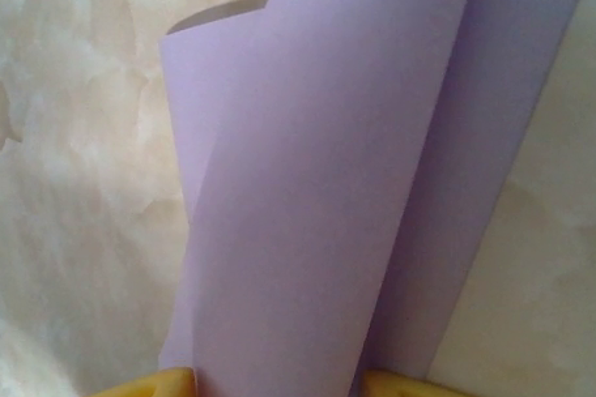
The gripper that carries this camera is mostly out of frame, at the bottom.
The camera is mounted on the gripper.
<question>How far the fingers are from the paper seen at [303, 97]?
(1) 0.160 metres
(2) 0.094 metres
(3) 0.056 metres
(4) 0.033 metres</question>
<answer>3</answer>
